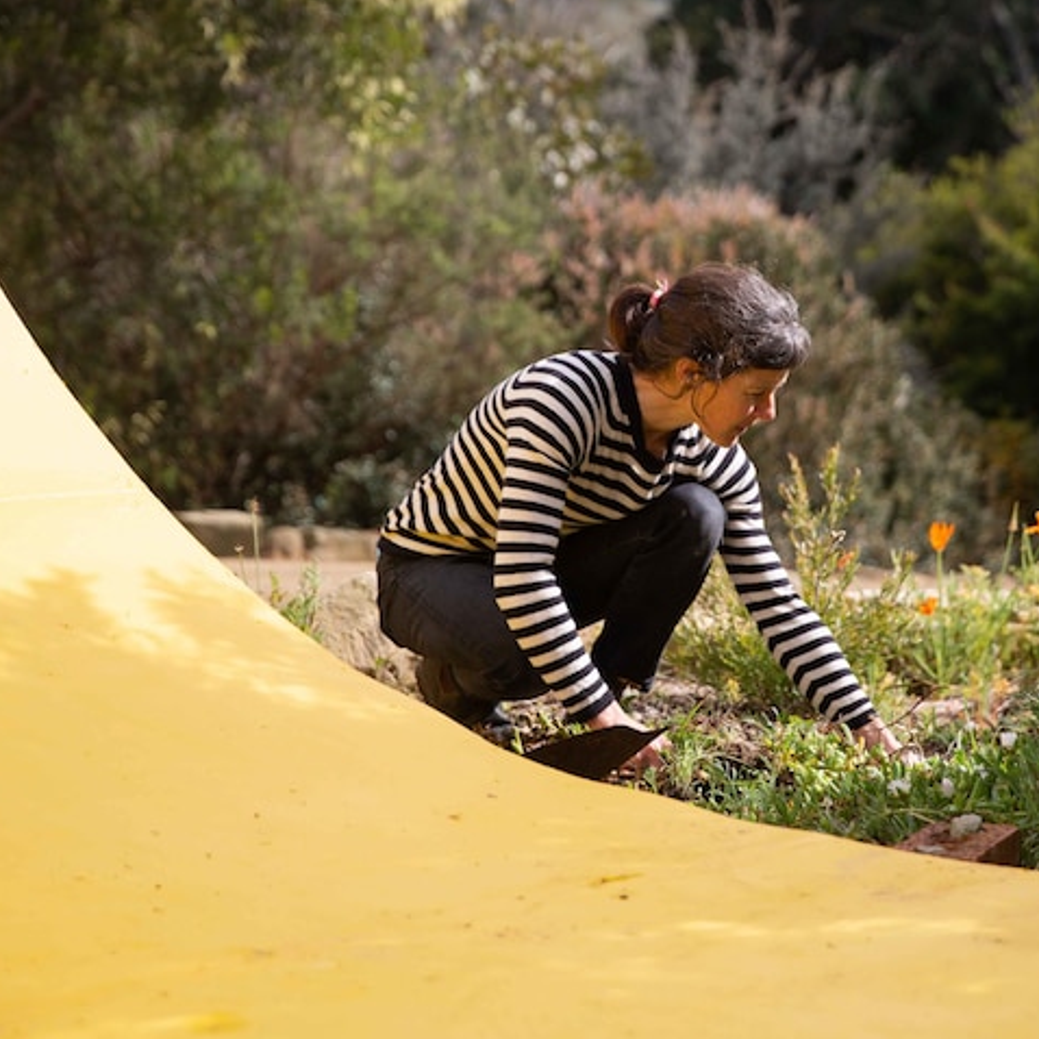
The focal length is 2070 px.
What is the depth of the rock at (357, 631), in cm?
575.0
